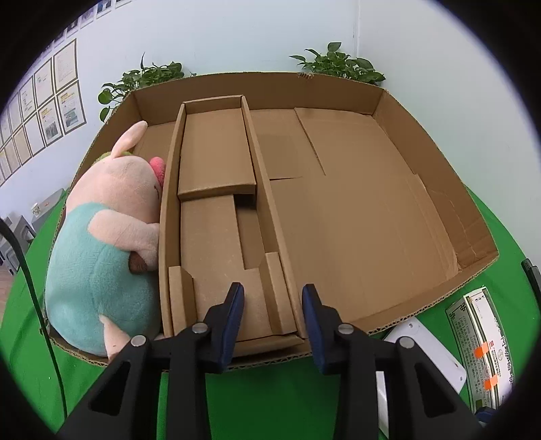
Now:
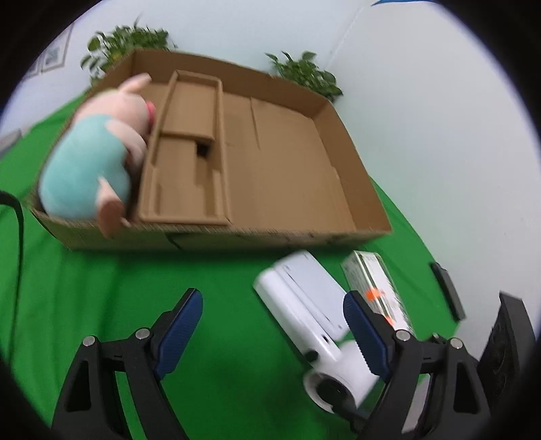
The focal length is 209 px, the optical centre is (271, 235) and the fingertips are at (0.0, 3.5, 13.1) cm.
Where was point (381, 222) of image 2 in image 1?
[486, 242]
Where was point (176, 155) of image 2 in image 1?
[207, 223]
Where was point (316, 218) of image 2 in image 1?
[416, 268]
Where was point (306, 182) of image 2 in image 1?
[391, 207]
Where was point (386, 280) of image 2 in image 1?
[495, 322]
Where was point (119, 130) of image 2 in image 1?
[109, 226]
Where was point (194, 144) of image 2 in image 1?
[230, 197]
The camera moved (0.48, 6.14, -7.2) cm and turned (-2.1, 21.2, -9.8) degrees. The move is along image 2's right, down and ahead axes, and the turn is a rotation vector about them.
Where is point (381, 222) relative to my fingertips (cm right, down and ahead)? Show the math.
In image 1: (486, 242)
Lens distortion: too large to triangulate
Estimated depth ≈ 30.6 cm
Right of the camera ≈ 17.9 cm
Down from the camera ≈ -2.1 cm
From the fingertips = (right, down, depth) - fingertips = (17.9, -2.1, 30.6) - (0.0, 3.5, 13.1) = (17.9, -5.6, 17.5) cm
Between the fingers? no
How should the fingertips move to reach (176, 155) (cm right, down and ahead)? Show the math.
In image 1: (207, 223)
Lens distortion: too large to triangulate
Estimated depth ≈ 20.5 cm
Right of the camera ≈ -10.7 cm
Down from the camera ≈ -8.9 cm
From the fingertips = (right, down, depth) - fingertips = (-10.7, -8.9, 20.5) - (0.0, 3.5, 13.1) = (-10.7, -12.4, 7.4) cm
Between the fingers? no
